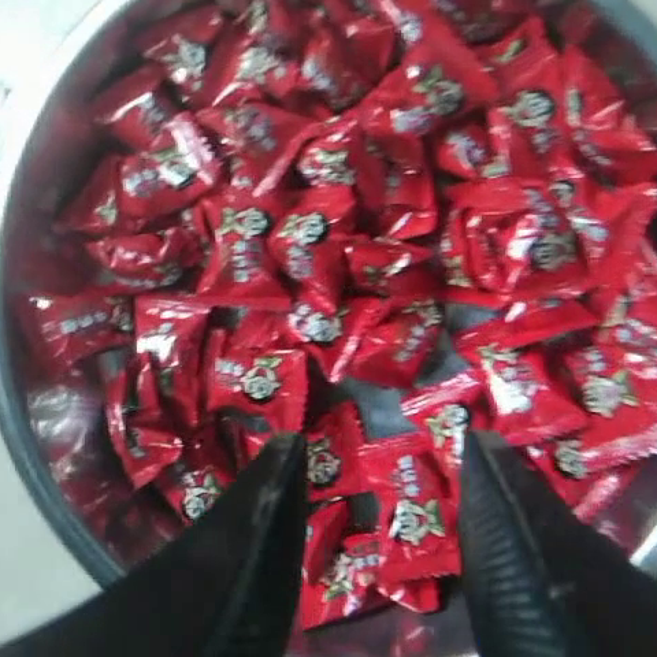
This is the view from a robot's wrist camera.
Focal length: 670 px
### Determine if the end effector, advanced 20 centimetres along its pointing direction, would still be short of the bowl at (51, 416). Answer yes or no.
no

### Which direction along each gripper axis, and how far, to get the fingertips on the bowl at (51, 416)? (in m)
Move the gripper 0.108 metres left, 0.041 metres down and 0.094 metres forward.

